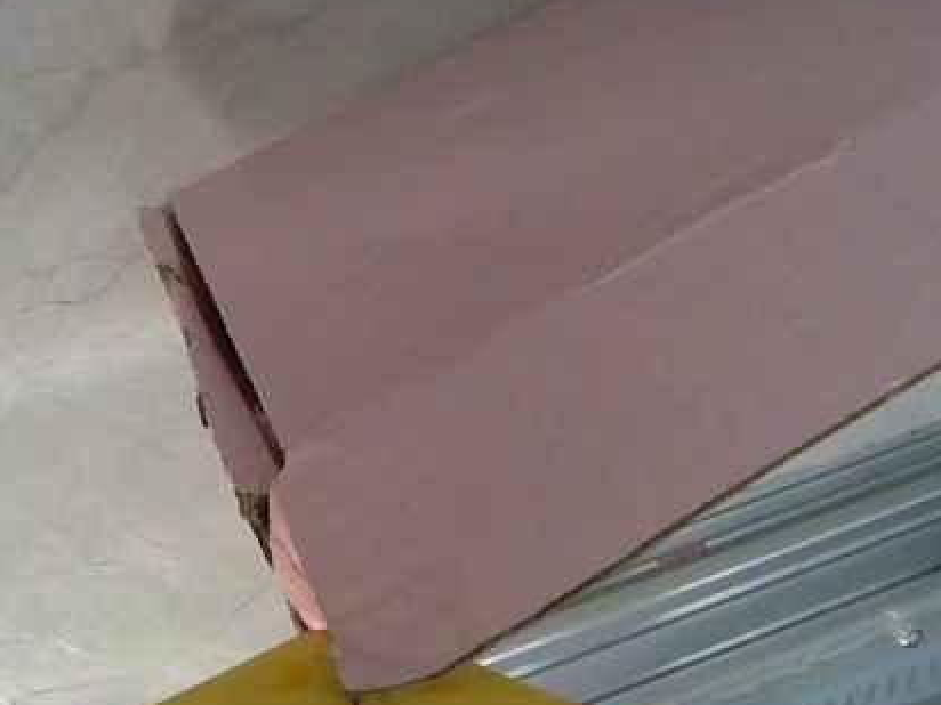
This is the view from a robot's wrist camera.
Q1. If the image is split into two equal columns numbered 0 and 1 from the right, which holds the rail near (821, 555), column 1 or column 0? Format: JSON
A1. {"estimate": "column 0"}

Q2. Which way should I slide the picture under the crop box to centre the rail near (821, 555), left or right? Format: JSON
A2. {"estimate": "left"}

